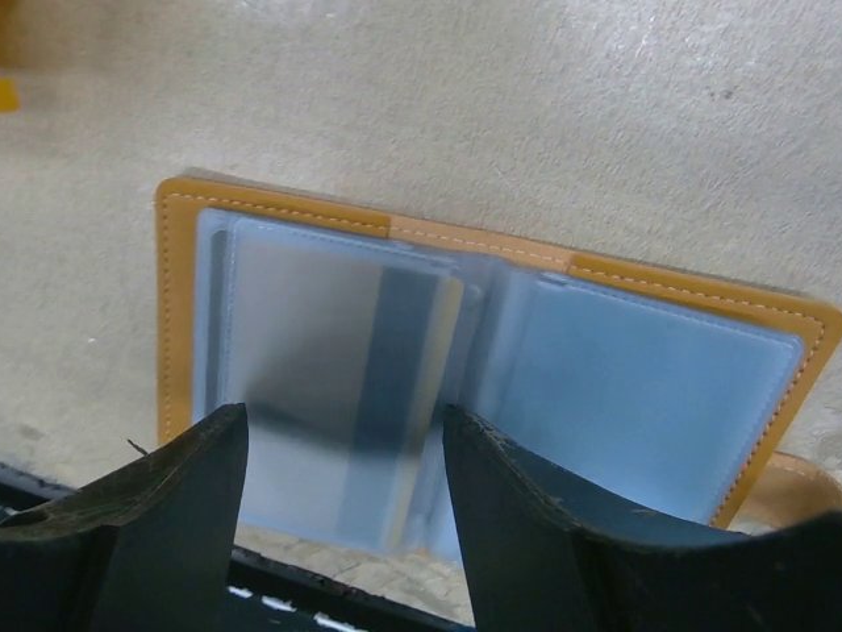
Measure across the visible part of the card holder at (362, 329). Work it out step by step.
Physical span ≈ 14.5 cm
Edges: (193, 362), (749, 454)
Apparent span = √((749 − 193)² + (454 − 362)²) = 564 px
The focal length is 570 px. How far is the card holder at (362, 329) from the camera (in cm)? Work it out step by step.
Depth = focal length × physical span ÷ apparent span = 570 × 14.5 ÷ 564 = 14.7 cm
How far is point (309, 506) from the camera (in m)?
0.167
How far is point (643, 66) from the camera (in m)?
0.115
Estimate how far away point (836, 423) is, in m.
0.138
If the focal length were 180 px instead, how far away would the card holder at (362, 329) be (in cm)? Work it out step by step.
Depth = focal length × physical span ÷ apparent span = 180 × 14.5 ÷ 564 = 4.6 cm
